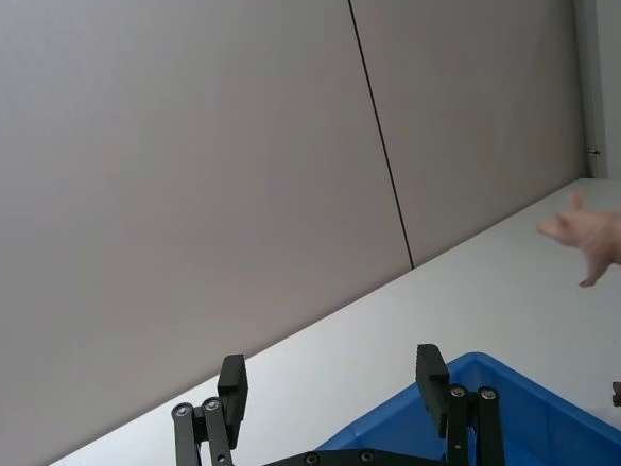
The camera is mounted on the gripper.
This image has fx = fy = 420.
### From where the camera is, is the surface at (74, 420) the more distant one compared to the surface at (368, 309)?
no

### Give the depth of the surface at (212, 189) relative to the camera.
Somewhere near 19.9 in.

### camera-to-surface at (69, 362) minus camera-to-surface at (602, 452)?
8.2 in more distance.

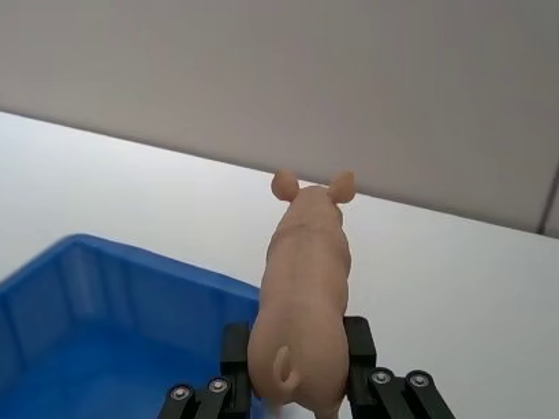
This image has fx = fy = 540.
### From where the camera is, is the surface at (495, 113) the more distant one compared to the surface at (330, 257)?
yes

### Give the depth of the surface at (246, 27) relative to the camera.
Somewhere near 21.9 in.

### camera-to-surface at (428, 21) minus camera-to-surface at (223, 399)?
13.6 in more distance.

